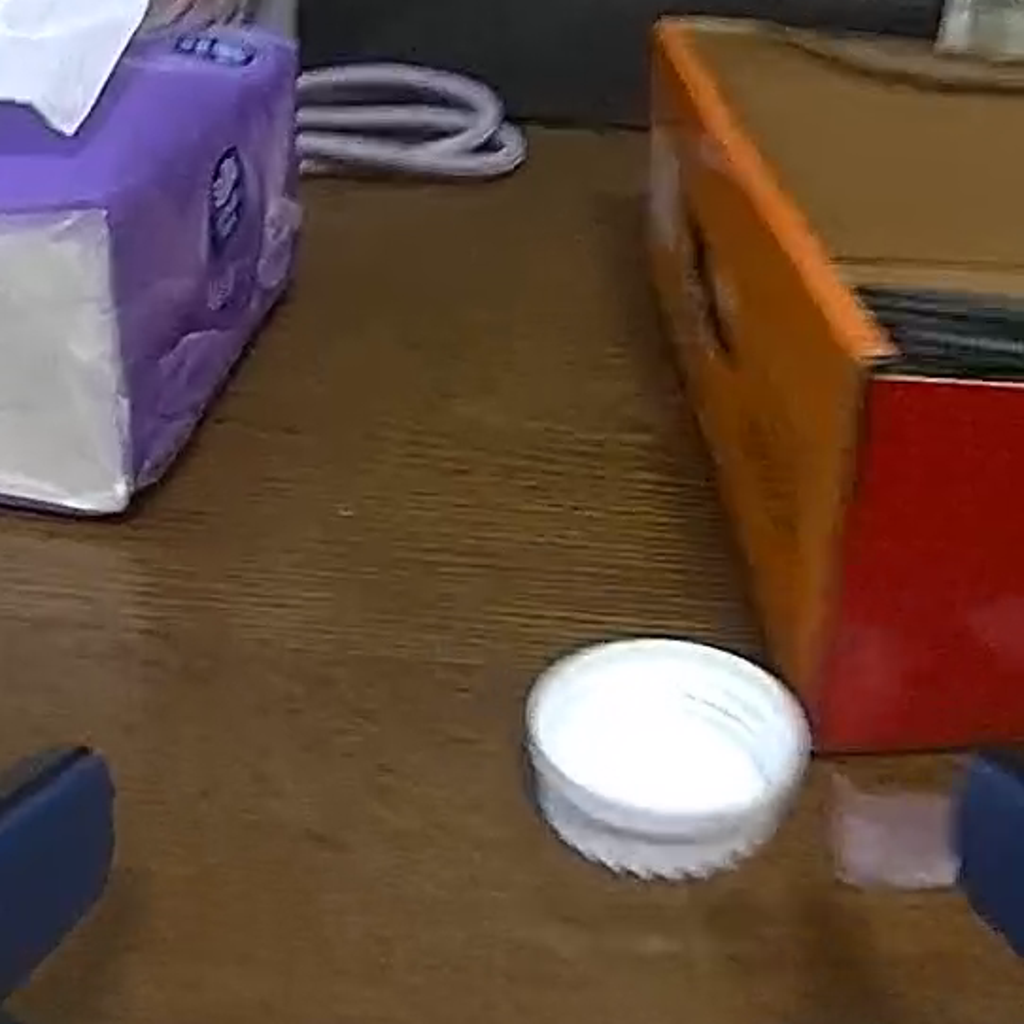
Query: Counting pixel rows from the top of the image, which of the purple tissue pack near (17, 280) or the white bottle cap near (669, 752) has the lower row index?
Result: the purple tissue pack
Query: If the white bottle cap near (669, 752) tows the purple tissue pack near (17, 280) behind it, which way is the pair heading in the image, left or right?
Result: right
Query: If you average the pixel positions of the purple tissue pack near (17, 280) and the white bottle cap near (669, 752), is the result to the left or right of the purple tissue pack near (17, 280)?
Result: right
